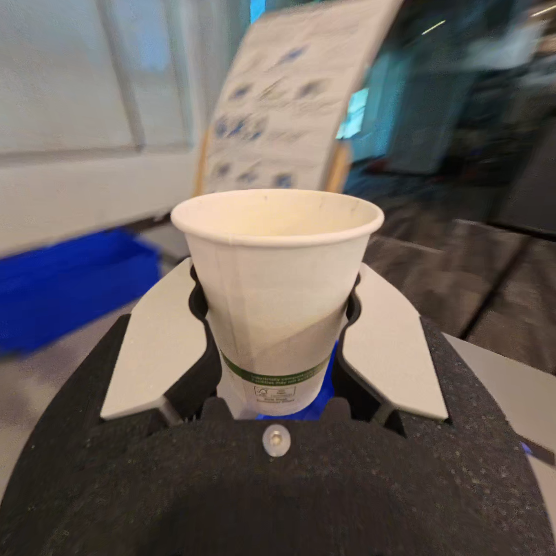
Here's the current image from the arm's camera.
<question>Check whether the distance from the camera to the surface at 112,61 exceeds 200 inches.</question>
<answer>No</answer>
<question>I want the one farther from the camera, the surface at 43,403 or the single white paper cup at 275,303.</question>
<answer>The surface at 43,403</answer>
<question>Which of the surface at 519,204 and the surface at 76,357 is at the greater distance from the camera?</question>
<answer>The surface at 519,204</answer>
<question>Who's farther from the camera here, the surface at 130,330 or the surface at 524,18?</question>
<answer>The surface at 524,18</answer>
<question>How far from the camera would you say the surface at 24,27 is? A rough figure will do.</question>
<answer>Approx. 72 inches</answer>
